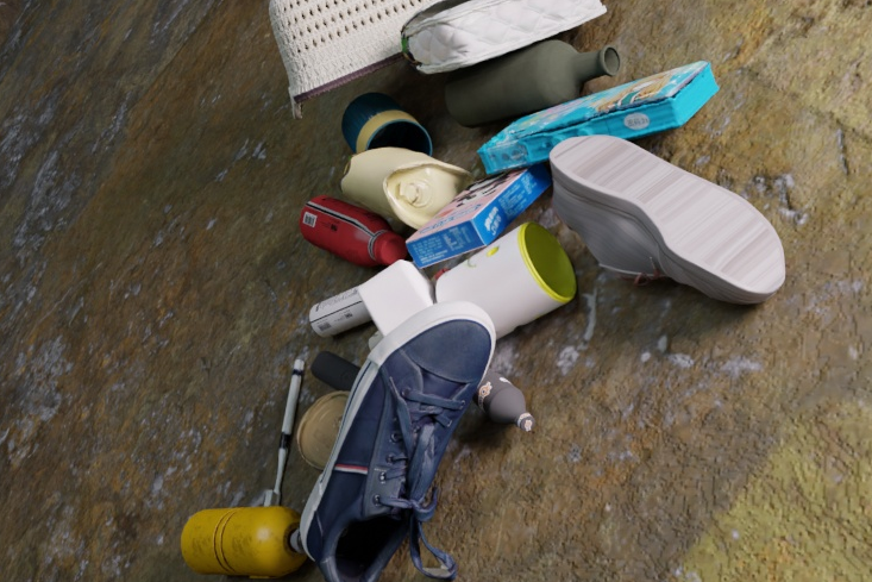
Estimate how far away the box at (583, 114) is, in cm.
104.8
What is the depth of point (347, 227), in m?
1.23
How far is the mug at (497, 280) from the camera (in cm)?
102.0
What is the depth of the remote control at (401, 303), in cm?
112.5
